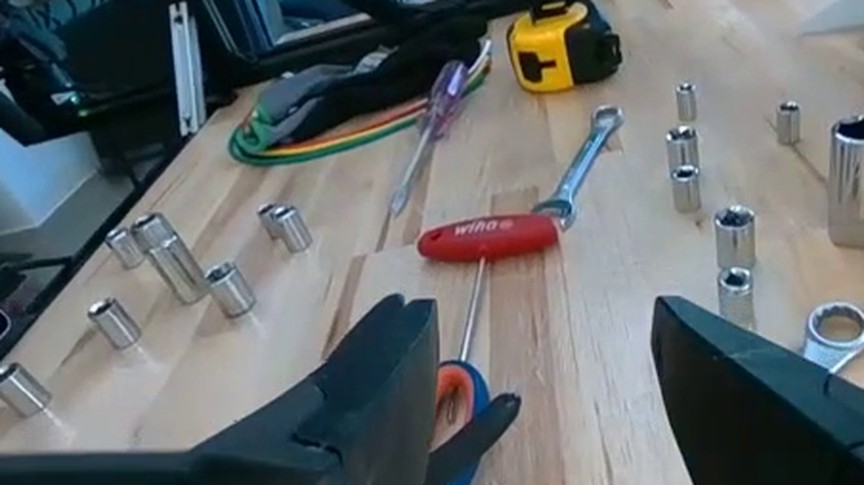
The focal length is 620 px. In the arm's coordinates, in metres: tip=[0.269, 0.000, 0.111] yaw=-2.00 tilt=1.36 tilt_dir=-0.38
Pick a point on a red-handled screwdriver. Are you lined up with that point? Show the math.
Red-handled screwdriver: at (496, 239)
Where the gripper would land, going straight down: below the image
Gap right in the image ≈ -0.038 m
Gap up in the image ≈ 0.188 m
Image right, in the arm's axes = (cos(yaw), sin(yaw)) = (cos(-2.00), sin(-2.00)) = (-0.416, -0.909)
Image up, in the arm's axes = (-sin(yaw), cos(yaw)) = (0.909, -0.416)
Move = gap right · image right + gap up · image up = -0.038 · (-0.416, -0.909) + 0.188 · (0.909, -0.416) = (0.187, -0.044) m
Goal = tip + move = (0.269, 0.000) + (0.187, -0.044) = (0.456, -0.044) m
Distance to move = √(0.187² + (-0.044)²) = 0.192 m
Lined up (within 0.02 m)? 0.192 ≥ 0.02, so no
